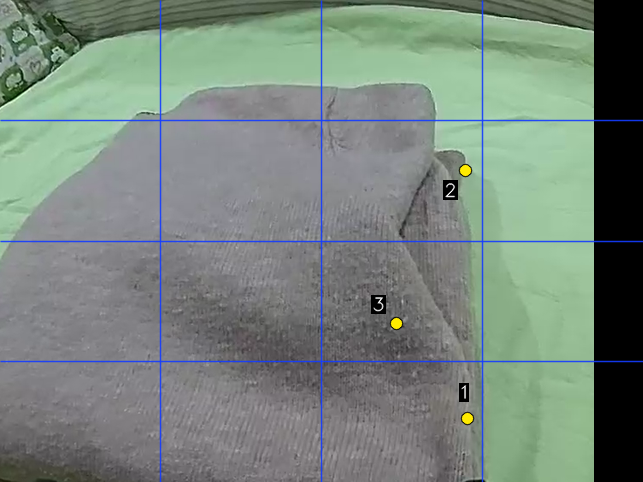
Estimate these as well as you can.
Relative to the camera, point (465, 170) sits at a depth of 306 mm.
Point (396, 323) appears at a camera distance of 159 mm.
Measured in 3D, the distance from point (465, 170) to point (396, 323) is 177 mm.
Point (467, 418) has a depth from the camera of 138 mm.
